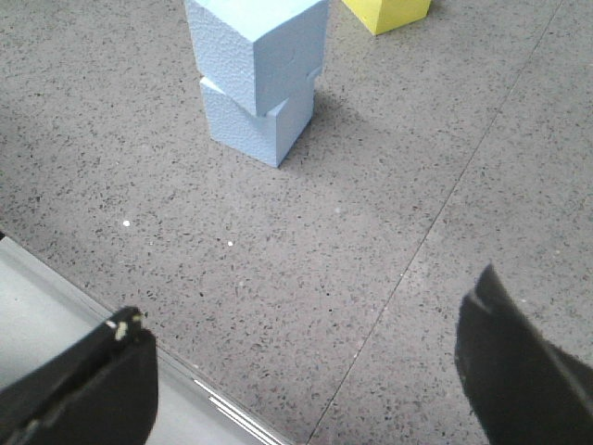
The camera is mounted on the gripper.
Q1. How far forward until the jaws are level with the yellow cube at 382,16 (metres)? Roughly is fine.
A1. 0.34 m.

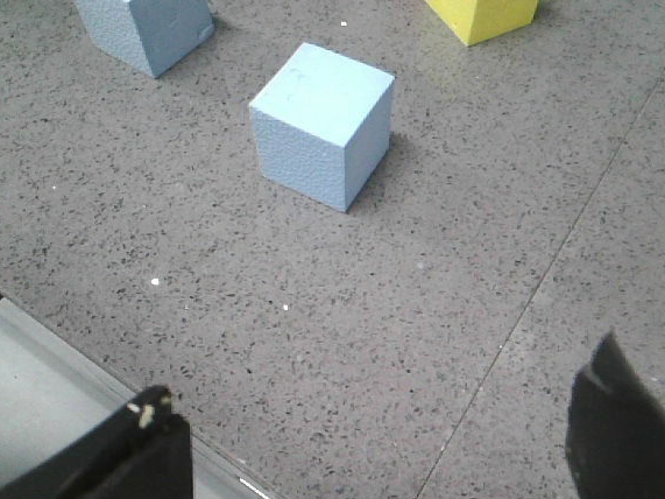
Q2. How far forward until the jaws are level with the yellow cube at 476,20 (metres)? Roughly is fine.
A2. 0.34 m.

